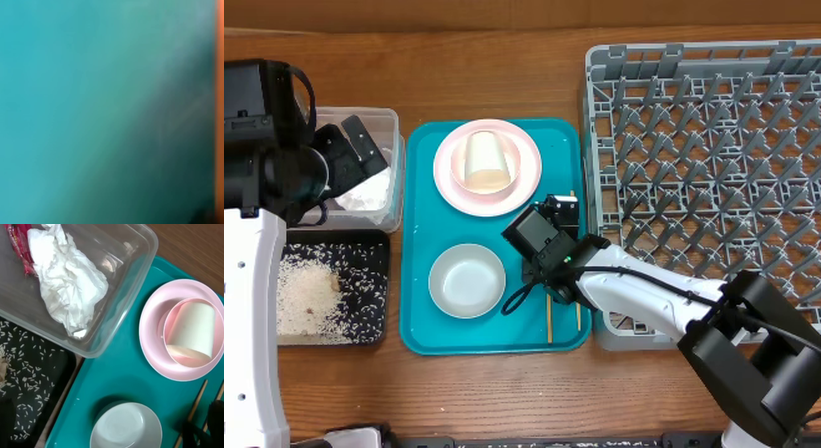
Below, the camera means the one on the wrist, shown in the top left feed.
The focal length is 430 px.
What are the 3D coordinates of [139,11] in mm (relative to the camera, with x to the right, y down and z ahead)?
(7, -24, 103)

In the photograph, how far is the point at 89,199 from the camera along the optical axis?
11.1 cm

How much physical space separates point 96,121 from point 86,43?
0.062 feet

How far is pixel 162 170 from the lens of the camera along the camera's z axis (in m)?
0.103

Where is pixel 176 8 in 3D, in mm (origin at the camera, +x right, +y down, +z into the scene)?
(15, -24, 99)

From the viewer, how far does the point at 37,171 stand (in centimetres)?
11.6

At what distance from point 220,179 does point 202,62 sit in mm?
27

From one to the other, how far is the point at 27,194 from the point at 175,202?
3.8cm

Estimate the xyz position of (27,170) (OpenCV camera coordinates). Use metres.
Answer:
(-0.020, 0.014, 0.117)

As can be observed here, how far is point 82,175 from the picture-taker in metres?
0.111

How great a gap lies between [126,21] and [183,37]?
1.5 centimetres

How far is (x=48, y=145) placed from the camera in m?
0.114

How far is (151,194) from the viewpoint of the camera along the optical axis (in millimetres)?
105

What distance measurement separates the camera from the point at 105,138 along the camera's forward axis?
4.26 inches

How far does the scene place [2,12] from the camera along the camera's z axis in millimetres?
117

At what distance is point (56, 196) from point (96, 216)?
1.1 cm

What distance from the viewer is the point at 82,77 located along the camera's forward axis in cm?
10.9
